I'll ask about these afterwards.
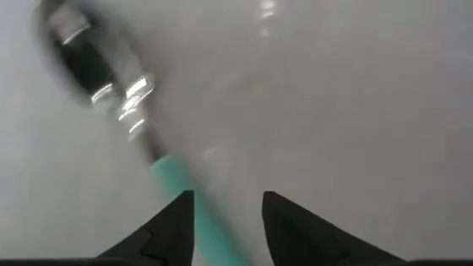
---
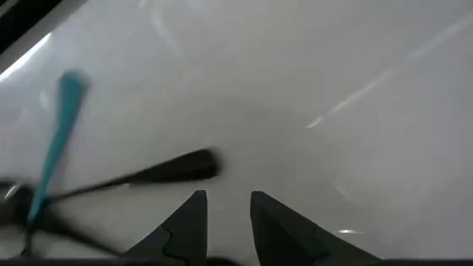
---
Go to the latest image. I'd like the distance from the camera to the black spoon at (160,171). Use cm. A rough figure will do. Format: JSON {"value_cm": 16}
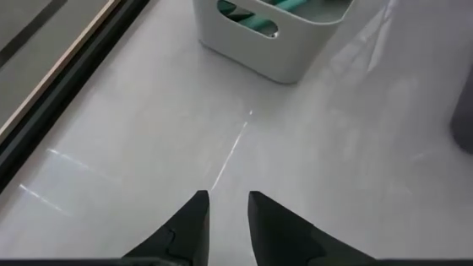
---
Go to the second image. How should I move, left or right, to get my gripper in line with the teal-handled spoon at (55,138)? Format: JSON {"value": "left"}
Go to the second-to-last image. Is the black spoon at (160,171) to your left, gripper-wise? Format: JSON {"value": true}
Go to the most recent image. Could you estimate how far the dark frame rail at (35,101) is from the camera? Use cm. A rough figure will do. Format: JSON {"value_cm": 25}
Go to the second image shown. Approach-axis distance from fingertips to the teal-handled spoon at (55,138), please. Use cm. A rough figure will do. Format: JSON {"value_cm": 8}
